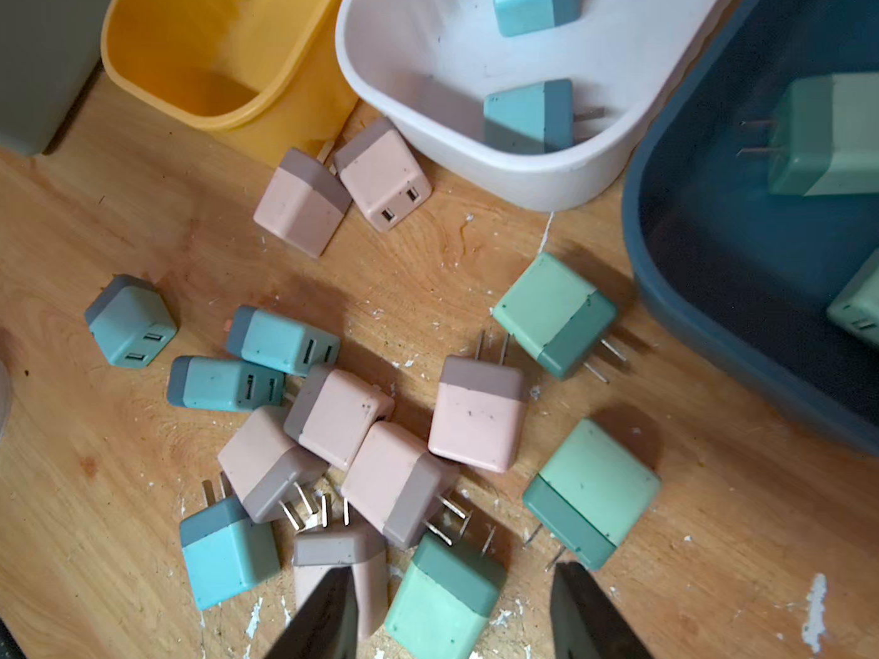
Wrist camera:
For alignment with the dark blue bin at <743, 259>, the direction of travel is right.
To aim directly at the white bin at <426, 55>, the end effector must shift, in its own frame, up.
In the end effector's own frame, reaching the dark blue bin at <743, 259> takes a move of 13 cm right, 3 cm up and 13 cm forward.
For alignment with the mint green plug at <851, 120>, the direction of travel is right.
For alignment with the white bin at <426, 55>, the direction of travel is left.
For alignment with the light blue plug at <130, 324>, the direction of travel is left.
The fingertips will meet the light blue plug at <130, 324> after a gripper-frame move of 21 cm left, 2 cm down and 19 cm forward.
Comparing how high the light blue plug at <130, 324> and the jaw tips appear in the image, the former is higher.
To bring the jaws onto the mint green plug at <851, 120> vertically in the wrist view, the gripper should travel 9 cm up.
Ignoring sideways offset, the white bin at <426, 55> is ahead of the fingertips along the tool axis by 25 cm.
